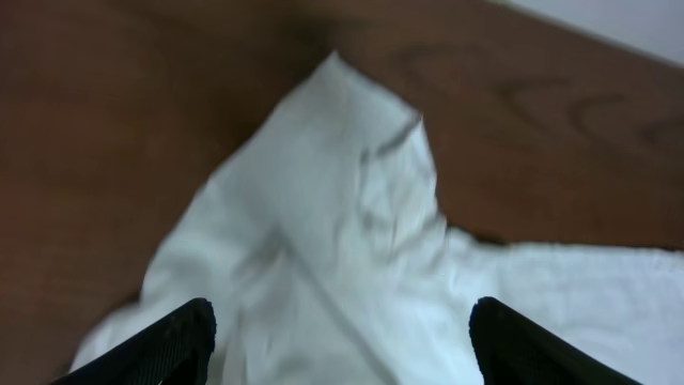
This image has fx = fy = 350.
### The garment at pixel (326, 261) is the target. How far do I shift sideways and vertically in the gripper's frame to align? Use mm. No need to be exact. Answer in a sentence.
Move the gripper 14 mm to the left and 99 mm down.

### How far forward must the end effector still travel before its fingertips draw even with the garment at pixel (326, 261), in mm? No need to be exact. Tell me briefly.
155 mm in the pointing direction.

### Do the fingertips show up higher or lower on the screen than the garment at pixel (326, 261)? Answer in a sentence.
In the image, the fingertips appear lower than the garment at pixel (326, 261).

